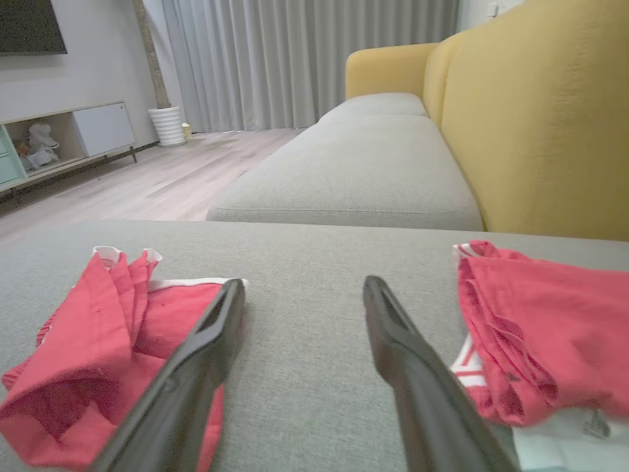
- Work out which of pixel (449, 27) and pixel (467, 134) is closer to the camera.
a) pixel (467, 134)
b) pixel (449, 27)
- a
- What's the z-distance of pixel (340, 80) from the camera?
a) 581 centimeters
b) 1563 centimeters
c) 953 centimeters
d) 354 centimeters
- d
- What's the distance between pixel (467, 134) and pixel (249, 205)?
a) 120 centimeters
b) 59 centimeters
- b
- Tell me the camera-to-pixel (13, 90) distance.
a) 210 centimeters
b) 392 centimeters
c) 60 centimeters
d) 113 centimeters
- a
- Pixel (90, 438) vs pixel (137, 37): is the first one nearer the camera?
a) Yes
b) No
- a
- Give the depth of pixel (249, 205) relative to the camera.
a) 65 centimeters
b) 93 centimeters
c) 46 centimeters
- a
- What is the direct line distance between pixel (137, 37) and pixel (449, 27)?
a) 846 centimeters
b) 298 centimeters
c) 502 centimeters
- b
